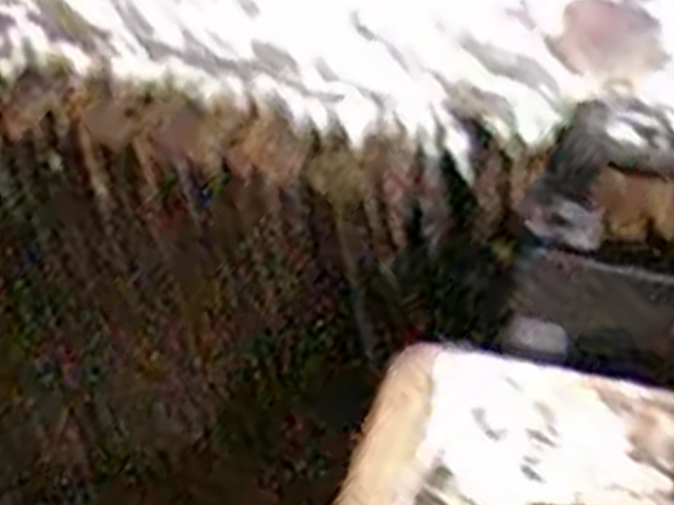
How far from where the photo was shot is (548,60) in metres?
1.227

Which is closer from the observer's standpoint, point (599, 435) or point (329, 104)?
point (599, 435)

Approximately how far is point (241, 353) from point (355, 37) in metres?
0.308

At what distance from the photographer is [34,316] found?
4.366ft

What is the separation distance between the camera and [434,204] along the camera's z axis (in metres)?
1.215

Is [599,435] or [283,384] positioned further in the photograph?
[283,384]

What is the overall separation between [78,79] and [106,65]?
2.9cm

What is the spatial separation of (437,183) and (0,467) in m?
0.600

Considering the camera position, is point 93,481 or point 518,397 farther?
point 93,481

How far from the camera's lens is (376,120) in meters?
1.212

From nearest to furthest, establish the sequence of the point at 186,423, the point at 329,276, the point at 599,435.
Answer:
the point at 599,435 < the point at 329,276 < the point at 186,423

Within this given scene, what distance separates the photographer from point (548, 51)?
4.051 ft

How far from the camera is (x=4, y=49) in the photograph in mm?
1273

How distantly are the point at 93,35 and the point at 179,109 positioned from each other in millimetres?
111

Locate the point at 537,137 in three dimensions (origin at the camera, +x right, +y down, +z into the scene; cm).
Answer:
(17.1, -9.8, 118.5)

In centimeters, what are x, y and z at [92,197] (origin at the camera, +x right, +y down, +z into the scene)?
(-22.0, -5.0, 125.2)

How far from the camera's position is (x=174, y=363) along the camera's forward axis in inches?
50.18

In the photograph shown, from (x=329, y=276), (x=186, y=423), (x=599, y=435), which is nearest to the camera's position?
(x=599, y=435)

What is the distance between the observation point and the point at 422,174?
1216mm

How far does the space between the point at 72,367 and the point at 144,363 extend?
0.088 m

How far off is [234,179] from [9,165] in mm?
219

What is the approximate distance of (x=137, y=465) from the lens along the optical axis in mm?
1377

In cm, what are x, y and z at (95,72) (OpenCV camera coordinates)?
(-21.8, -16.2, 125.5)
